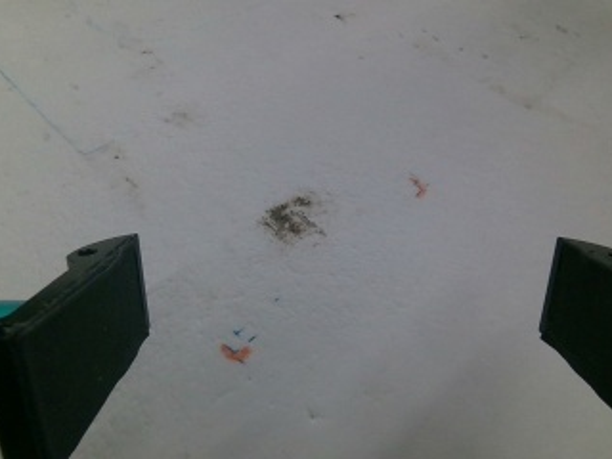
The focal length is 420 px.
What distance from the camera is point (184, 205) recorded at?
6.23 inches

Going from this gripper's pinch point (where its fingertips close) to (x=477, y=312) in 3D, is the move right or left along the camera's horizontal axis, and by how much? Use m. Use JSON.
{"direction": "right", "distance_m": 0.050}

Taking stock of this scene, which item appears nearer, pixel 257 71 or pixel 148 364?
pixel 148 364

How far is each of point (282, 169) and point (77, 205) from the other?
0.080 m

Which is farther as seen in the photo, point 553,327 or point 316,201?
point 316,201

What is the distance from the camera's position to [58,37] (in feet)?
0.706

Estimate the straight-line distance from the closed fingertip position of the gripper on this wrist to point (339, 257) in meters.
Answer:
0.038

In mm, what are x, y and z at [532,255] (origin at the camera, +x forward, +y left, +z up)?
(160, -87, -10)

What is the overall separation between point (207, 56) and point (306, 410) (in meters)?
0.180

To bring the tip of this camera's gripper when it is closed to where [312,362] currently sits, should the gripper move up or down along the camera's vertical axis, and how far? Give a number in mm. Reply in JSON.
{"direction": "down", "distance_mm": 33}

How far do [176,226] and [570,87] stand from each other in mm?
226

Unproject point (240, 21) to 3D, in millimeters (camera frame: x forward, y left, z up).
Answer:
(240, 38, 120)

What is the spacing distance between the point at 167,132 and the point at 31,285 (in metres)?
0.082

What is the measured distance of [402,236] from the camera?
15.9cm

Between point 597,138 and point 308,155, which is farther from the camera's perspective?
point 597,138

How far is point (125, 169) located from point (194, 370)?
88 millimetres

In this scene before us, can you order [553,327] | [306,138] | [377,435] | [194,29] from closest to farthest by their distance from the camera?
1. [553,327]
2. [377,435]
3. [306,138]
4. [194,29]

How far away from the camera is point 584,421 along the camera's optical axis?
0.125m

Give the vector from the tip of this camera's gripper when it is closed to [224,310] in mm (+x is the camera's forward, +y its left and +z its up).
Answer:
(22, 35, -19)

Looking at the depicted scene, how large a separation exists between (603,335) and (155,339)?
0.115m

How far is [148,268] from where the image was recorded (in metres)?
0.141

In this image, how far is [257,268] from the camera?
0.145 meters

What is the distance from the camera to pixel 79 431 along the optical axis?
6.6cm

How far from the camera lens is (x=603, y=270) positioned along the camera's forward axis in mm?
79

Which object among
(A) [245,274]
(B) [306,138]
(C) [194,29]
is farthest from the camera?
(C) [194,29]

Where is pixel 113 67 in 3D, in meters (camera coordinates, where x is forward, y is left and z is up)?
(0.204, 0.095, 0.080)

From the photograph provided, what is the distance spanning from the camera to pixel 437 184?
17.7cm
